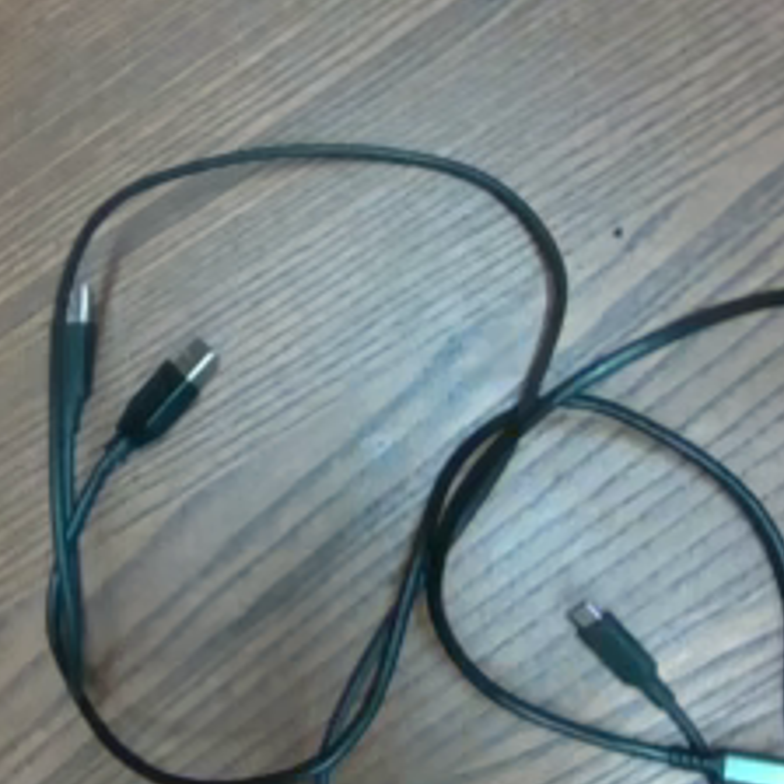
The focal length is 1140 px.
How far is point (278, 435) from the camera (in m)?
0.376
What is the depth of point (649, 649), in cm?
35.5
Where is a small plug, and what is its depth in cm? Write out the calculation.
Location: (162, 400)
Edge pixels: (131, 439), (205, 346)
Span in the image = √((205 - 131)² + (439 - 346)²) = 119 px
Physical span ≈ 4.0 cm
Depth = focal length × physical span / span in the image = 1140 × 4.0 / 119 = 38.3 cm
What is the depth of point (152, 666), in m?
0.377
